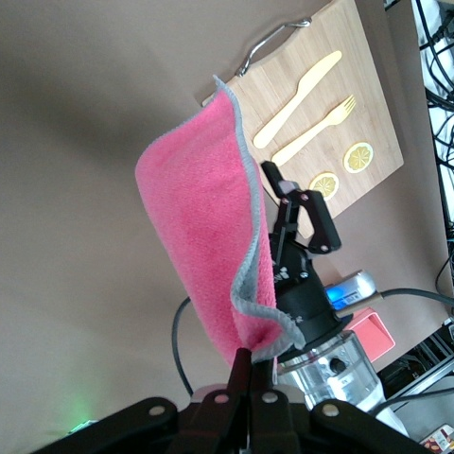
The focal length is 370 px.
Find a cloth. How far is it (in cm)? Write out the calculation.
Pixel: (201, 193)
Opposite edges: (182, 125), (248, 347)
Size in the image = √((248 − 182)² + (347 − 125)²) = 232 px
Actual size ≈ 11.3 cm
Distance from the camera = focal length × actual size ÷ size in the image = 370 × 11.3 ÷ 232 = 18.0 cm
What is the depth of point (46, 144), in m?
0.442
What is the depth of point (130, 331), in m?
0.700
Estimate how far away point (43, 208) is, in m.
0.487
